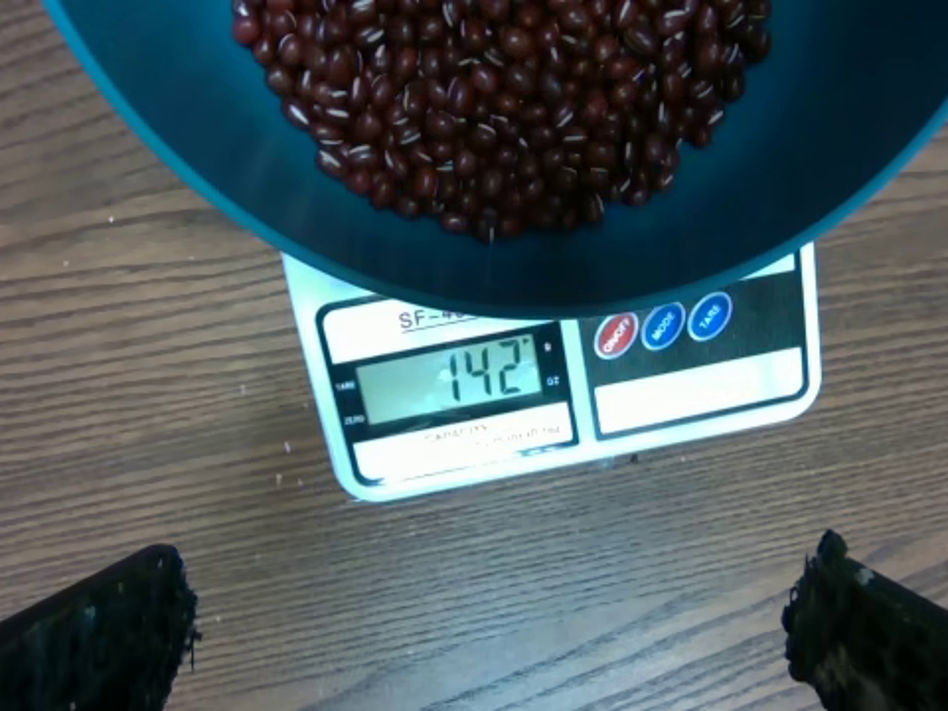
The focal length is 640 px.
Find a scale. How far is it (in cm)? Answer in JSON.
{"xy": [467, 401], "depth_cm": 19.1}
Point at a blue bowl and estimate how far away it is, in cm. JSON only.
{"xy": [866, 76], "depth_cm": 12.4}
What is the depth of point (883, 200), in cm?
21.0
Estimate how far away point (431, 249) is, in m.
0.14
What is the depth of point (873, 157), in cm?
11.0
